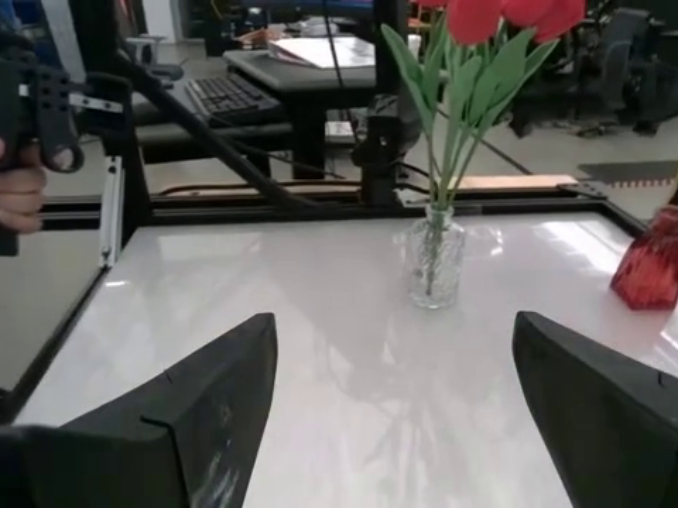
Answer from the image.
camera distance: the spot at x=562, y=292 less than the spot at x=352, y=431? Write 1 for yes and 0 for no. 0
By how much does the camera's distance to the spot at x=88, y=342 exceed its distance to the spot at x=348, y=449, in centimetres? about 10.7 centimetres
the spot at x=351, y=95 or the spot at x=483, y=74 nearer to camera the spot at x=483, y=74
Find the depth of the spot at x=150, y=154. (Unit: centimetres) about 88.1 centimetres
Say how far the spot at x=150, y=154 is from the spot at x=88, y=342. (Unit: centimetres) about 51.8 centimetres
